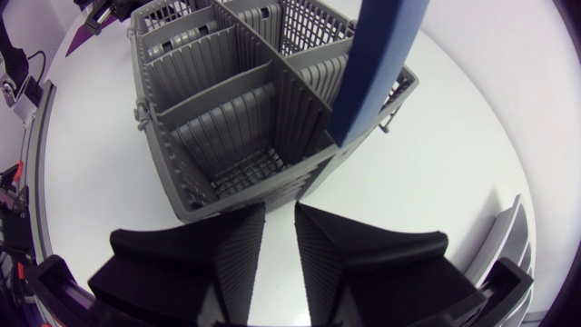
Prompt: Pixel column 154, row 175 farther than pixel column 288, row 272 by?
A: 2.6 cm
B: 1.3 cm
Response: A

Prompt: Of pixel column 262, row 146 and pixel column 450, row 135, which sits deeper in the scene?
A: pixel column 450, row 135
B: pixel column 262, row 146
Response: A

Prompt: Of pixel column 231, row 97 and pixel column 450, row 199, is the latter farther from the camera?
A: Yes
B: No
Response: A

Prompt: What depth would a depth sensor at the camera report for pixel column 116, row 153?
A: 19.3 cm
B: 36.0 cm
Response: A

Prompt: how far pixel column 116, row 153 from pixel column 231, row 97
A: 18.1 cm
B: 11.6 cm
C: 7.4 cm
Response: A

